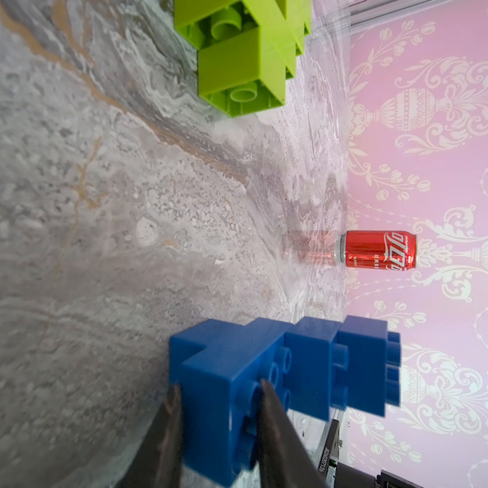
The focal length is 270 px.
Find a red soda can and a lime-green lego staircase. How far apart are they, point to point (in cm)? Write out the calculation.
Red soda can: pixel (377, 249), depth ≈ 47.4 cm
Lime-green lego staircase: pixel (247, 36), depth ≈ 11.2 cm
Offset in the image plane ≈ 27.6 cm
Depth offset = 47.4 - 11.2 = 36.2 cm
Straight-line distance = sqrt(offset in the image plane^2 + depth offset^2) = sqrt(27.6^2 + 36.2^2) = 45.5 cm
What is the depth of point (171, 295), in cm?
11.5
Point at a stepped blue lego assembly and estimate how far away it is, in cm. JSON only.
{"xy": [328, 363], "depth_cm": 11.1}
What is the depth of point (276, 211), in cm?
22.1
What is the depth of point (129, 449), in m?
0.10
